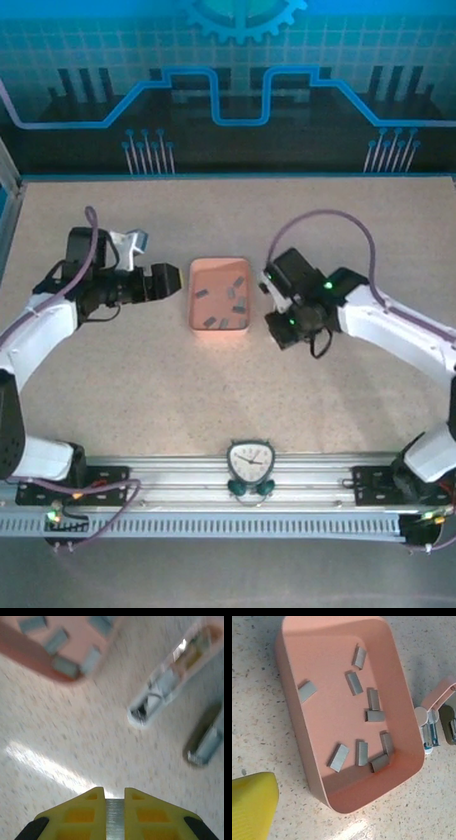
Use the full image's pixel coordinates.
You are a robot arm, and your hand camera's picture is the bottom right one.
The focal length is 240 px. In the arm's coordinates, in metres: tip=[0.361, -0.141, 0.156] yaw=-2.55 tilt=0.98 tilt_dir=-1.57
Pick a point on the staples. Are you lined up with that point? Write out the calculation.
Staples: pixel (355, 681)
Where the gripper would land if lowered straight down: (265, 776)
Error right in the picture ≈ 0.085 m
Error up in the picture ≈ 0.105 m
Picture right, in the arm's axes = (cos(yaw), sin(yaw)) = (cos(-2.55), sin(-2.55)) = (-0.830, -0.558)
Picture up, in the arm's axes = (-sin(yaw), cos(yaw)) = (0.558, -0.830)
Move = error right × picture right + error up × picture up = 0.085 × (-0.830, -0.558) + 0.105 × (0.558, -0.830) = (-0.012, -0.135) m
Target = tip + move = (0.361, -0.141) + (-0.012, -0.135) = (0.349, -0.276) m
Distance to move = √((-0.012)² + (-0.135)²) = 0.136 m
Lined up (within 0.02 m)? 0.136 ≥ 0.02, so no
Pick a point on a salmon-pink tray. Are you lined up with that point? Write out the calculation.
Salmon-pink tray: pixel (295, 713)
Where the gripper would land if lowered straight down: (265, 776)
Error right in the picture ≈ 0.012 m
Error up in the picture ≈ 0.054 m
Picture right, in the arm's axes = (cos(yaw), sin(yaw)) = (cos(-2.55), sin(-2.55)) = (-0.830, -0.558)
Picture up, in the arm's axes = (-sin(yaw), cos(yaw)) = (0.558, -0.830)
Move = error right × picture right + error up × picture up = 0.012 × (-0.830, -0.558) + 0.054 × (0.558, -0.830) = (0.020, -0.052) m
Target = tip + move = (0.361, -0.141) + (0.020, -0.052) = (0.381, -0.193) m
Distance to move = √(0.020² + (-0.052)²) = 0.056 m
Lined up (within 0.02 m)? 0.056 ≥ 0.02, so no
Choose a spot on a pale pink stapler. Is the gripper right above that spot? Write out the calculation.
Pale pink stapler: pixel (436, 705)
Where the gripper would land if lowered straight down: (265, 776)
Error right in the picture ≈ 0.206 m
Error up in the picture ≈ 0.093 m
Picture right, in the arm's axes = (cos(yaw), sin(yaw)) = (cos(-2.55), sin(-2.55)) = (-0.830, -0.558)
Picture up, in the arm's axes = (-sin(yaw), cos(yaw)) = (0.558, -0.830)
Move = error right × picture right + error up × picture up = 0.206 × (-0.830, -0.558) + 0.093 × (0.558, -0.830) = (-0.119, -0.192) m
Target = tip + move = (0.361, -0.141) + (-0.119, -0.192) = (0.242, -0.333) m
Distance to move = √((-0.119)² + (-0.192)²) = 0.226 m
Lined up (within 0.02 m)? 0.226 ≥ 0.02, so no
